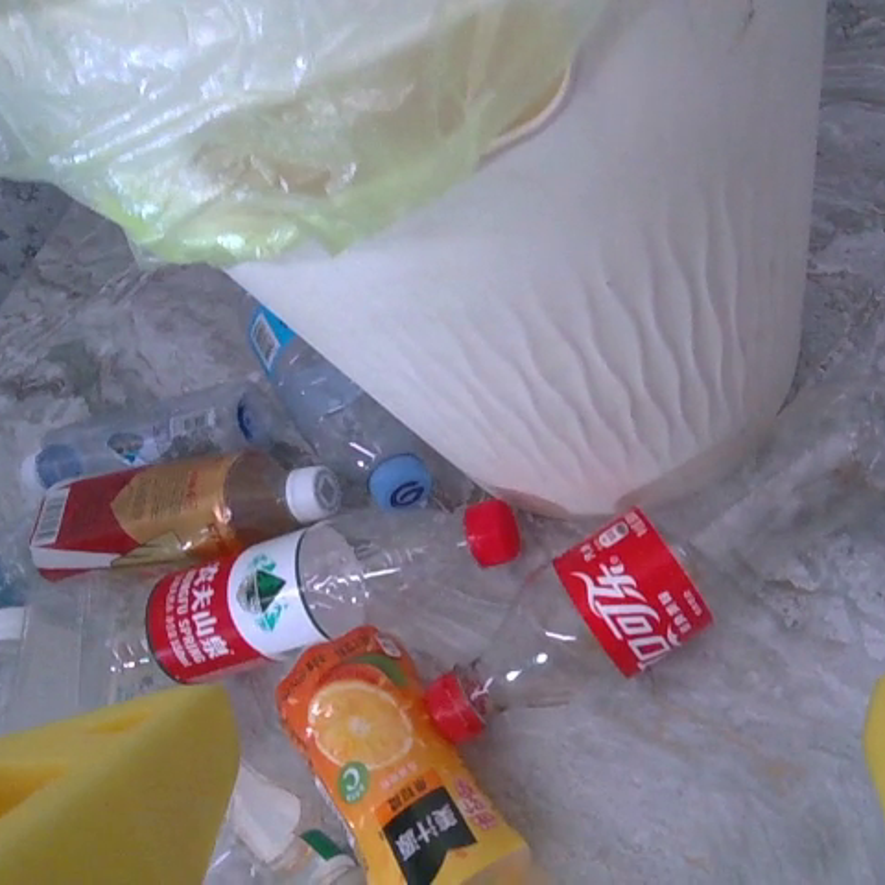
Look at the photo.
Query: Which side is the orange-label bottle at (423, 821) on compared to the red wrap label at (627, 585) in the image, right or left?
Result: Left.
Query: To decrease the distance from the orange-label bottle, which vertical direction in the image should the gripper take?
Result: Down.
